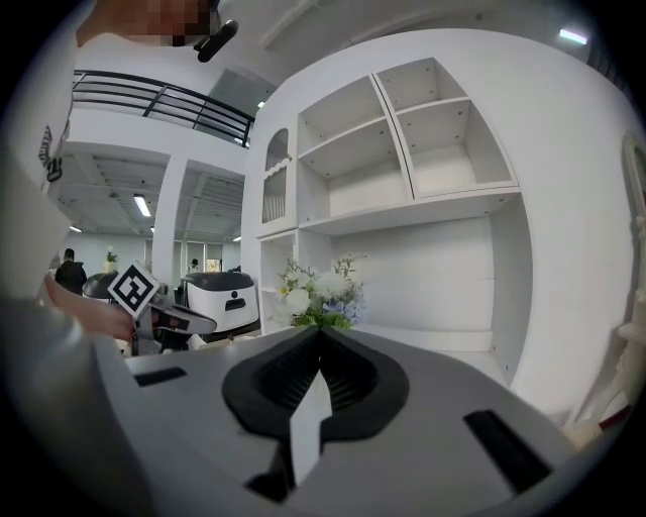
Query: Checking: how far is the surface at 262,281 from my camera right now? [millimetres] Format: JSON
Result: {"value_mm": 708}
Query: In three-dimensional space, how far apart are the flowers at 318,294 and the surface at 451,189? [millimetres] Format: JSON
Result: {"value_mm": 408}
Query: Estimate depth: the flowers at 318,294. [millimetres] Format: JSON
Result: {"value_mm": 240}
